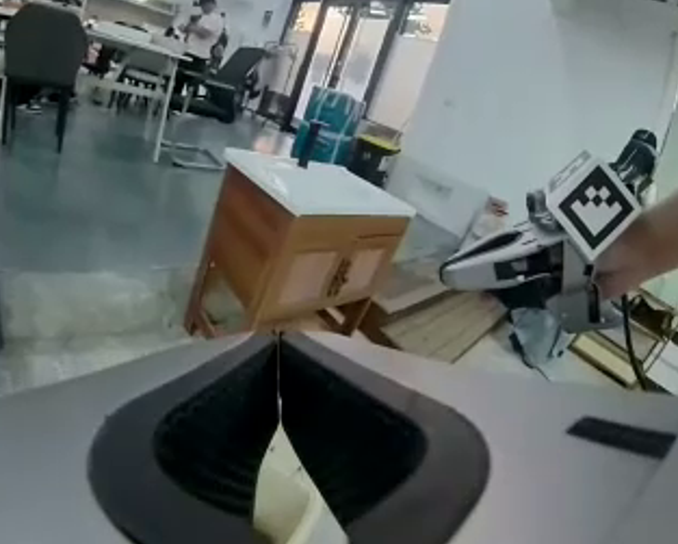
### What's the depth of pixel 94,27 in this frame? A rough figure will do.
116 centimetres

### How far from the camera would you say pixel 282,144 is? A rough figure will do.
385 centimetres

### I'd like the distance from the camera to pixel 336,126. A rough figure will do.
304 centimetres

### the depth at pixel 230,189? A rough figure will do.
97 centimetres

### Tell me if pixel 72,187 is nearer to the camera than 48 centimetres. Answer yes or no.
no

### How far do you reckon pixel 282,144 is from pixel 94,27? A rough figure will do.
279 centimetres

